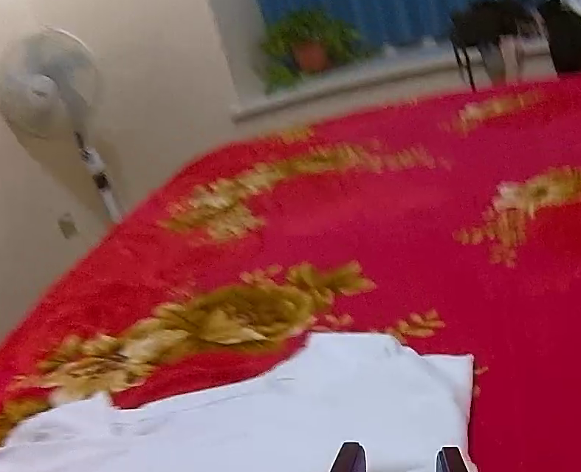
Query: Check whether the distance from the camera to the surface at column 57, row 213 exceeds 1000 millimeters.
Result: yes
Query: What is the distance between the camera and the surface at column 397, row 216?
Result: Estimated at 776 millimeters.
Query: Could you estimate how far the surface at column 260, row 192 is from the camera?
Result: Close to 1102 millimeters.
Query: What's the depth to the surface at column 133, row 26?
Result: That's 2039 millimeters.
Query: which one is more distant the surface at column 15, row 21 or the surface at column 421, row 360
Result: The surface at column 15, row 21 is farther.
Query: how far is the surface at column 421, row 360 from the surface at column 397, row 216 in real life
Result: 372 millimeters
